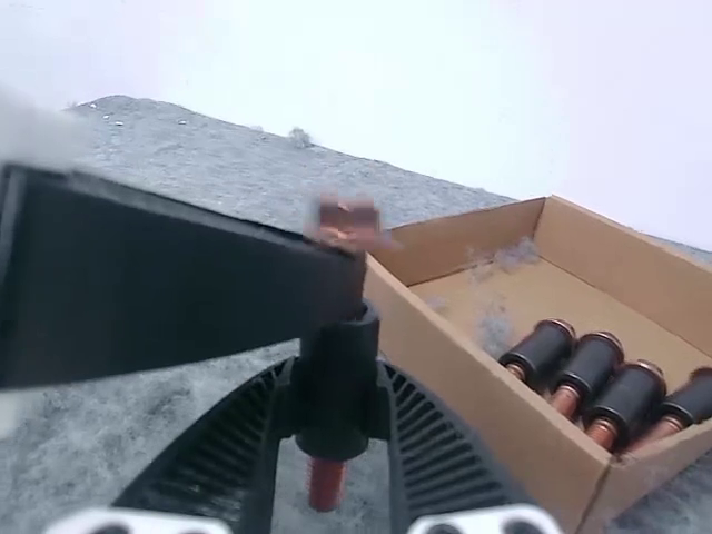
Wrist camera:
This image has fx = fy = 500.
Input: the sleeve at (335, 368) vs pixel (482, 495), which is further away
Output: sleeve at (335, 368)
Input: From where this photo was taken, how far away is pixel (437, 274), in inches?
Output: 12.1
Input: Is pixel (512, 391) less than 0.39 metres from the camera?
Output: Yep.
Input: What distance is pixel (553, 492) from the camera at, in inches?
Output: 6.1
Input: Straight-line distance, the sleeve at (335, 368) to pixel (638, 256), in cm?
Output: 22.9
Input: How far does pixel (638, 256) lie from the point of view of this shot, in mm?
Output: 277
